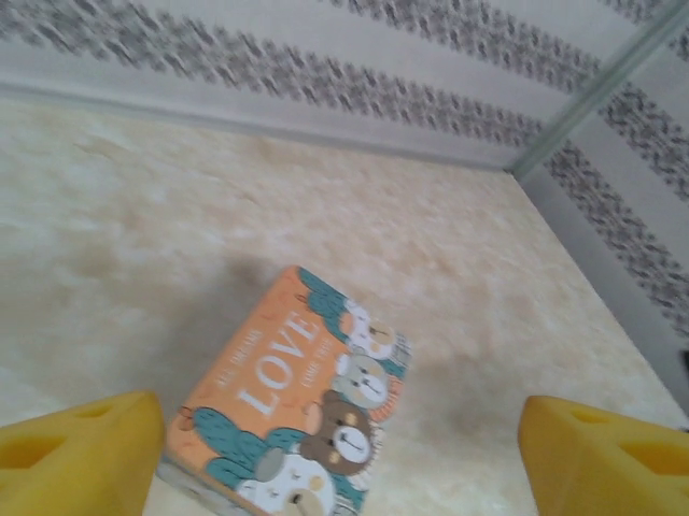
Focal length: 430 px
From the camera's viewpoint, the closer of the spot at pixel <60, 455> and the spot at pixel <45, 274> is the spot at pixel <60, 455>.
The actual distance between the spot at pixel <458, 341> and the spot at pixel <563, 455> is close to 438 millimetres.
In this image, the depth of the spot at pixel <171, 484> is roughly 284 millimetres.
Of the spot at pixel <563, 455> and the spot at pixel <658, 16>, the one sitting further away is the spot at pixel <658, 16>.
